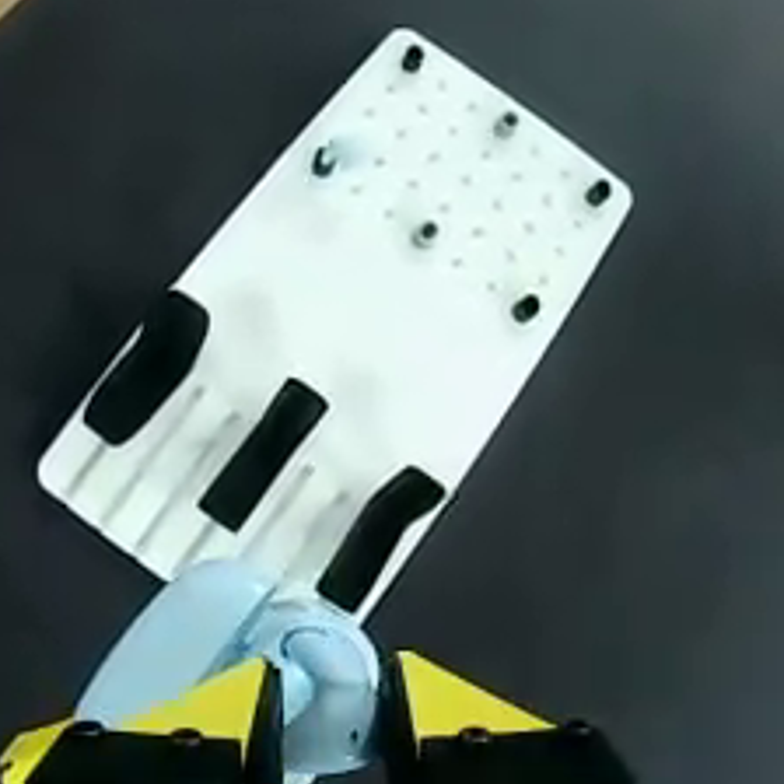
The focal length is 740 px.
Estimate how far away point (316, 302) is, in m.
0.339
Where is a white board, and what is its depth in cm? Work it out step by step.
Pixel: (407, 281)
Edges: (210, 243), (482, 447)
Apparent size = √((482 - 210)² + (447 - 243)²) = 340 px
True size ≈ 15.8 cm
Distance = focal length · true size / apparent size = 740 · 15.8 / 340 = 34.4 cm
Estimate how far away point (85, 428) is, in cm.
31.6
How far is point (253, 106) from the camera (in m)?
0.357
